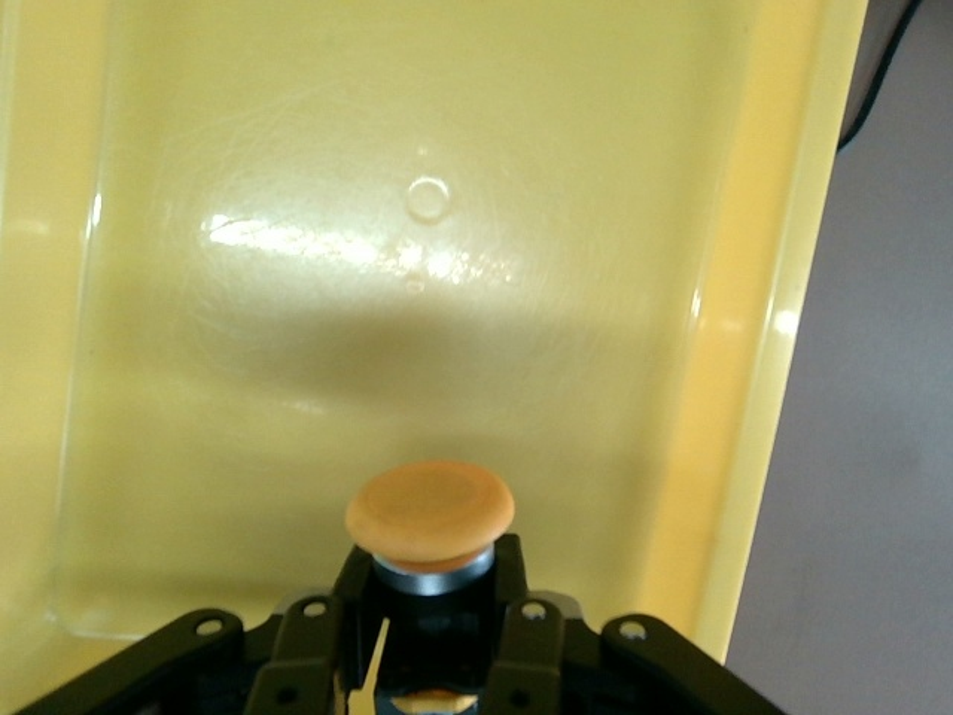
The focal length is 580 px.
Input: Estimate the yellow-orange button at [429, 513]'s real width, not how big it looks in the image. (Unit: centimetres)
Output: Around 4.1 cm across.
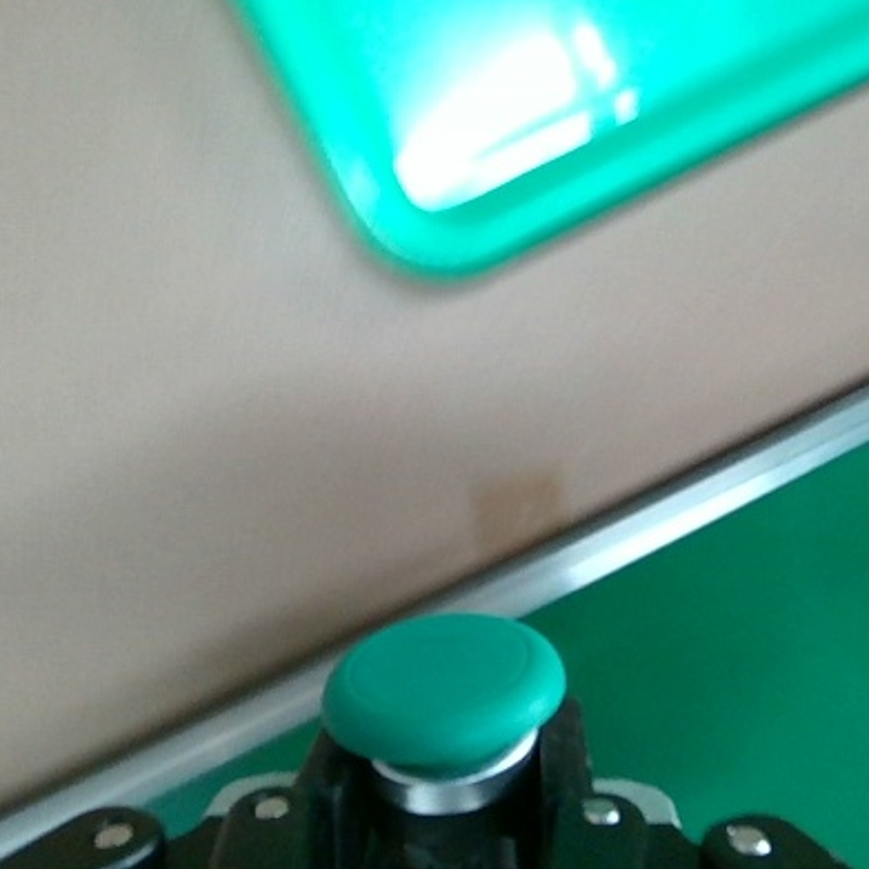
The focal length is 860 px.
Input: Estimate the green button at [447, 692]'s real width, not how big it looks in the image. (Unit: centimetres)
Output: Around 3.8 cm across.
